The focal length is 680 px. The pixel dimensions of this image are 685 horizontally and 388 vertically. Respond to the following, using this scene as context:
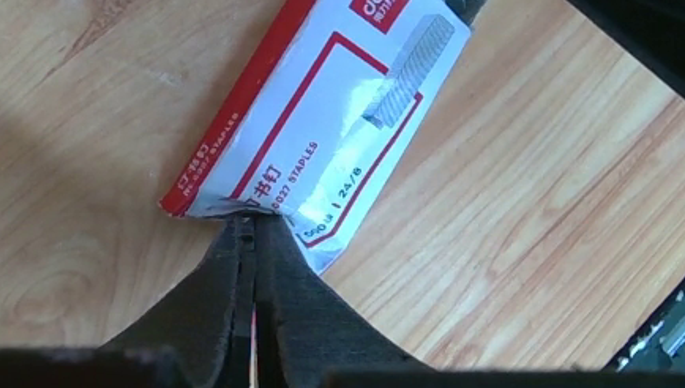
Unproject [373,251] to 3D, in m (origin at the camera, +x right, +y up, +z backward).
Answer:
(0.007, -0.014, -0.176)

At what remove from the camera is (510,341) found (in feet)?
0.713

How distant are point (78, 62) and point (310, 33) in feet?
0.146

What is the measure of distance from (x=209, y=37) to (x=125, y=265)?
0.168 ft

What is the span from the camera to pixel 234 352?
79mm

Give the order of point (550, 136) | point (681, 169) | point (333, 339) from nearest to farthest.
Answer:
point (333, 339)
point (550, 136)
point (681, 169)

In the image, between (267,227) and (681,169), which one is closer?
(267,227)

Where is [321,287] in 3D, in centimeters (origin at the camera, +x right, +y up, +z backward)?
(-0.3, -1.3, -10.1)

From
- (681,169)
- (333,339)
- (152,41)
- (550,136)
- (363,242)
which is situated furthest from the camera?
(681,169)

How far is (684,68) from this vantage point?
12.4 centimetres

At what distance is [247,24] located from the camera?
0.136 meters

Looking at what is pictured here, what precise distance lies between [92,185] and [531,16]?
0.114m

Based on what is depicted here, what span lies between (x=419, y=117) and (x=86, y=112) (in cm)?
7.0

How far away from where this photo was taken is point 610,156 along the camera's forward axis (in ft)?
0.689

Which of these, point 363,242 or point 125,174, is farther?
point 363,242

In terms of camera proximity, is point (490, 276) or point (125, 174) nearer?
point (125, 174)

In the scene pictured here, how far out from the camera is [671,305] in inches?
10.04

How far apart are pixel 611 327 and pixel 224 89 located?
0.166 metres

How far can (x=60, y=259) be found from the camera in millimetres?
133

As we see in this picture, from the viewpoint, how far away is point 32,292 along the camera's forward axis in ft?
0.437

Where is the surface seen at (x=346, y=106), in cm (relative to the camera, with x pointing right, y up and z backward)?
(0.0, 1.8, -13.9)

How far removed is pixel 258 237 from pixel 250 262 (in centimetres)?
1.4

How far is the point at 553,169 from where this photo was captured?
0.199m
